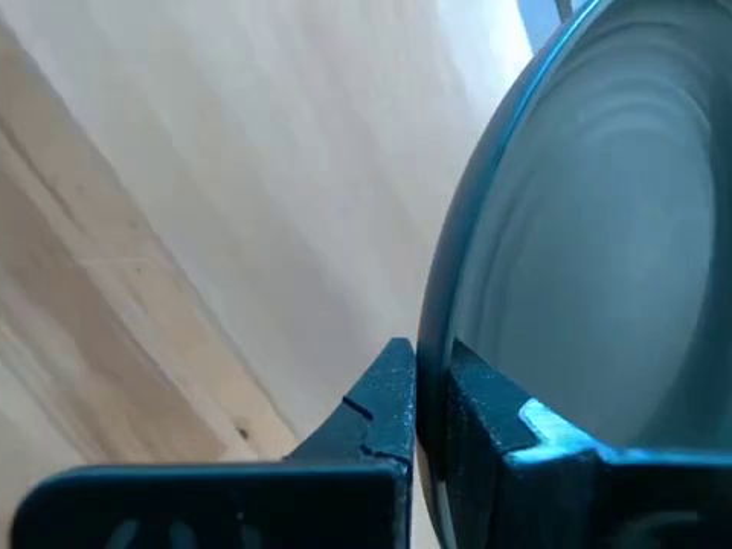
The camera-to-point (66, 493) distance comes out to 34 millimeters.
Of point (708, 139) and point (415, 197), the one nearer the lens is point (708, 139).
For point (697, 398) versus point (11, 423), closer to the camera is point (697, 398).
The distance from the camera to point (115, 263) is 296 millimeters.
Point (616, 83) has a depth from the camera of 126 millimeters.
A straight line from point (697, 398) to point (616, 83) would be 116 millimeters long.
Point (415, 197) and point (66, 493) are 193 millimeters apart.
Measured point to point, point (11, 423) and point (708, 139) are 357 millimeters apart.
